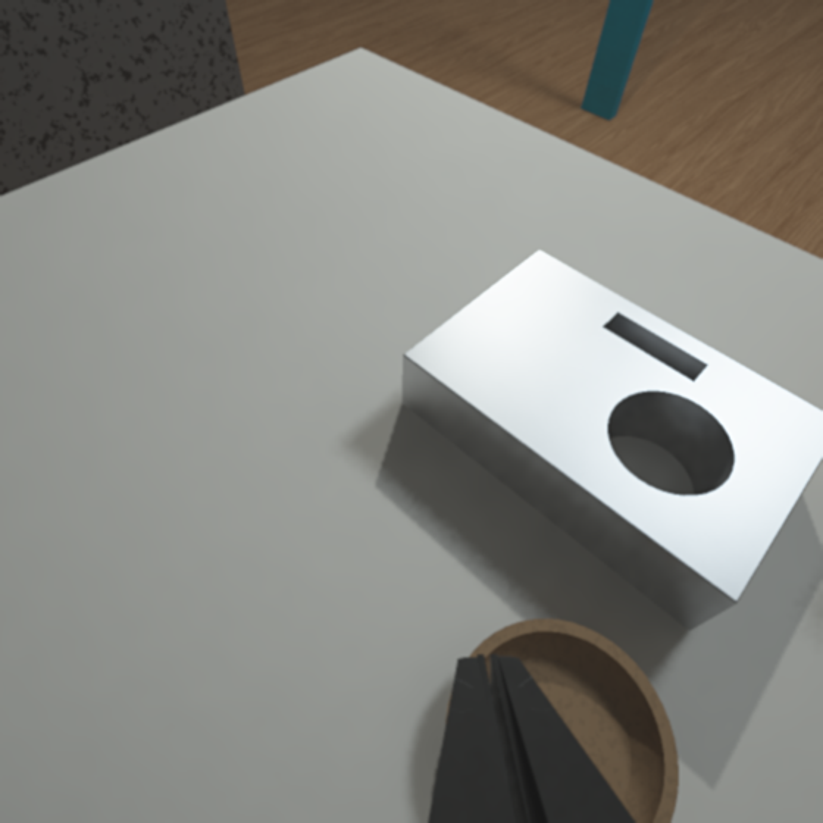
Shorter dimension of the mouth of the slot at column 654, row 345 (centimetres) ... 1.2
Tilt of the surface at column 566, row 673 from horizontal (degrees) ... 0
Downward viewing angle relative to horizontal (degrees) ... 55
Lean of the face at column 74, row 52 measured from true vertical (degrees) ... 0
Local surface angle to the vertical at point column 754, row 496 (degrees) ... 90
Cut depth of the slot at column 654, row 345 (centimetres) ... 1.1
